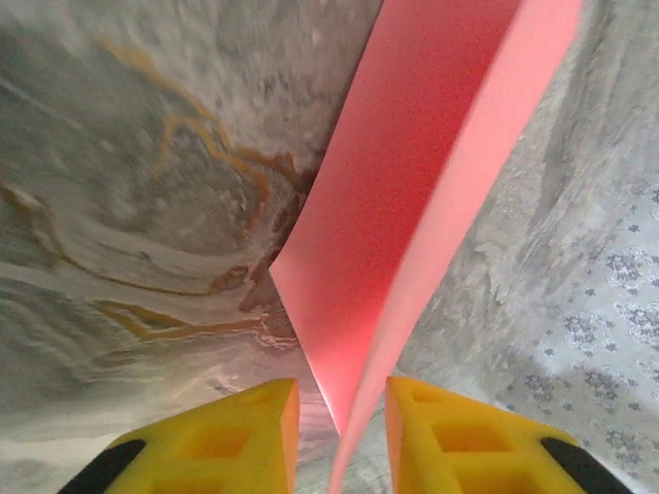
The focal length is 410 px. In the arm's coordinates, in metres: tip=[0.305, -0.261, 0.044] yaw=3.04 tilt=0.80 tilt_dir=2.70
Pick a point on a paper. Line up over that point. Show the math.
Paper: at (454, 74)
Going straight down, the gripper lands at: (263, 327)
Offset right in the image: about 0.036 m
Offset up in the image: about 0.063 m
Image right, in the arm's axes = (cos(yaw), sin(yaw)) = (cos(3.04), sin(3.04)) = (-0.995, 0.101)
Image up, in the arm's axes = (-sin(yaw), cos(yaw)) = (-0.101, -0.995)
Move = offset right * image right + offset up * image up = 0.036 * (-0.995, 0.101) + 0.063 * (-0.101, -0.995) = (-0.042, -0.059) m
New position = tip + move = (0.305, -0.261) + (-0.042, -0.059) = (0.263, -0.320) m
Distance to move = sqrt((-0.042)^2 + (-0.059)^2) = 0.072 m
Already lined up (within 0.02 m)? 0.072 >= 0.02, so no
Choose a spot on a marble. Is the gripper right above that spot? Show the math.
Marble: at (166, 124)
Going straight down, the gripper lands at: (263, 327)
Offset right in the image: about -0.011 m
Offset up in the image: about 0.061 m
Image right, in the arm's axes = (cos(yaw), sin(yaw)) = (cos(3.04), sin(3.04)) = (-0.995, 0.101)
Image up, in the arm's axes = (-sin(yaw), cos(yaw)) = (-0.101, -0.995)
Move = offset right * image right + offset up * image up = -0.011 * (-0.995, 0.101) + 0.061 * (-0.101, -0.995) = (0.005, -0.062) m
New position = tip + move = (0.305, -0.261) + (0.005, -0.062) = (0.310, -0.323) m
Distance to move = sqrt(0.005^2 + (-0.062)^2) = 0.062 m
Lined up (within 0.02 m)? 0.062 >= 0.02, so no
